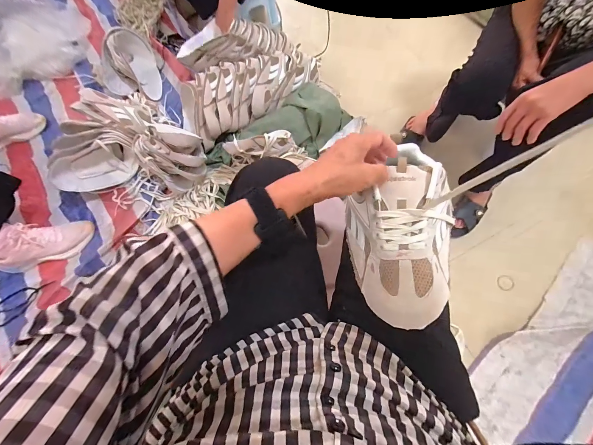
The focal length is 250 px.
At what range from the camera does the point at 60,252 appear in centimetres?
81.8

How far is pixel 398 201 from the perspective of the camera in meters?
0.32

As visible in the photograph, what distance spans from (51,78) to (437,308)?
1.57 metres

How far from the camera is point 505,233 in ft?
2.59

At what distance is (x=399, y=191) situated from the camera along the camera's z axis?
1.035 feet

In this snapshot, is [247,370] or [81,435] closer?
[81,435]

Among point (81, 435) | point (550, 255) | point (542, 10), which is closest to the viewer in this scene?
point (81, 435)

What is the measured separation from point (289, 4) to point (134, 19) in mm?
717

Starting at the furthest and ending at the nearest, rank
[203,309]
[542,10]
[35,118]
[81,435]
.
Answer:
[35,118]
[542,10]
[203,309]
[81,435]

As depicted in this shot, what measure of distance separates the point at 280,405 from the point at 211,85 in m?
0.91

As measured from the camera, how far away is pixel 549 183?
0.73 m

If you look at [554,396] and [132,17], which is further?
[132,17]

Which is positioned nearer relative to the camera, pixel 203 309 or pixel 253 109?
pixel 203 309

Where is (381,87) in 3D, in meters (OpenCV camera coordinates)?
(0.401, -0.636, 1.192)

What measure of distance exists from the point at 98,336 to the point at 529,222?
1047mm

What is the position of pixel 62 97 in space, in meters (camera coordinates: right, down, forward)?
(-0.951, -0.508, 1.027)

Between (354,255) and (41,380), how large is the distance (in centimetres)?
31.4

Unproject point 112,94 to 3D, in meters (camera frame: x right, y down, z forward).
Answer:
(-0.742, -0.516, 1.019)

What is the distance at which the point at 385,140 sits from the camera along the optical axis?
0.31 m

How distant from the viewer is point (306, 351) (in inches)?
11.53

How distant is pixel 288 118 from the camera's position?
0.83 m

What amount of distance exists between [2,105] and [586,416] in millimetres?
2348

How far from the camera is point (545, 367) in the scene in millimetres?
668
